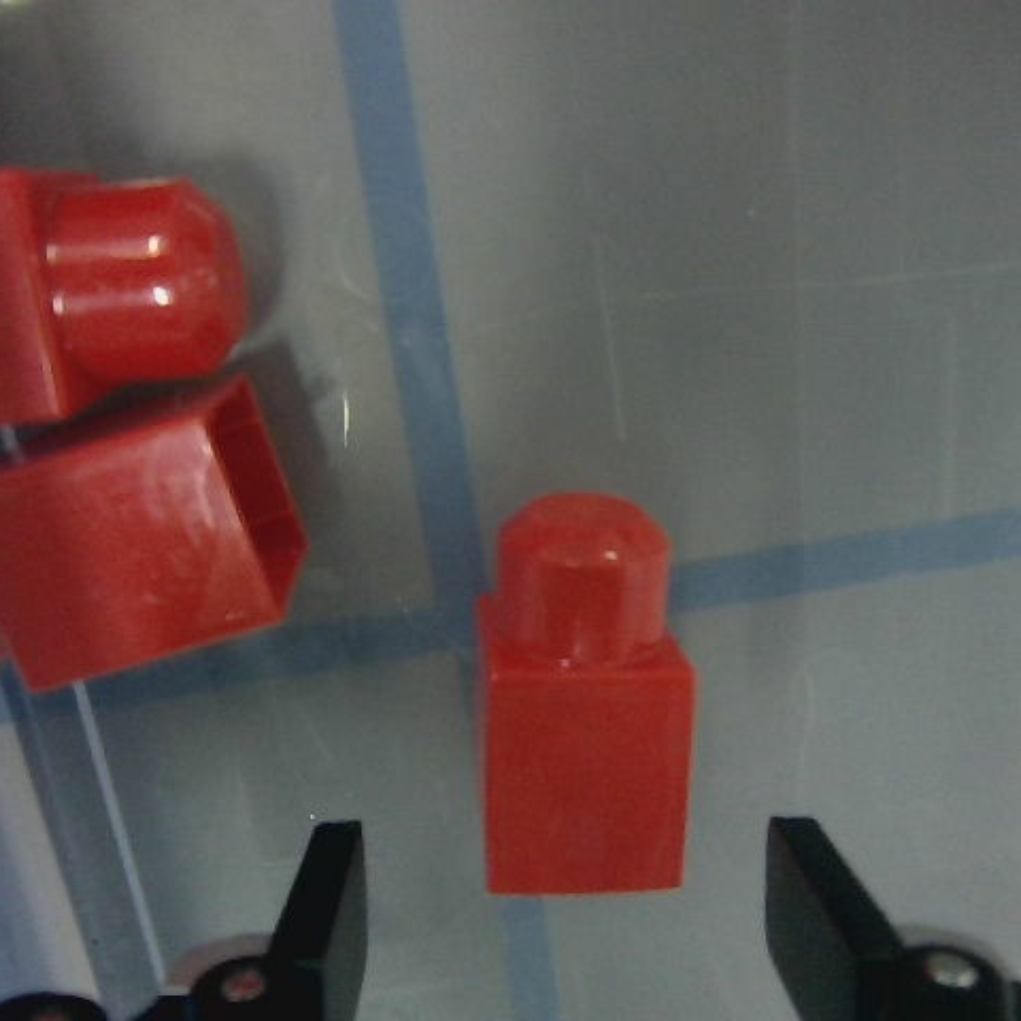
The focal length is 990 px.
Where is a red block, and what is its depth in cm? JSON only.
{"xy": [588, 681], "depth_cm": 14.1}
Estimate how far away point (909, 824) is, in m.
0.201
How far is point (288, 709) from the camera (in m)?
0.182
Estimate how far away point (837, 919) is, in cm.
12.3
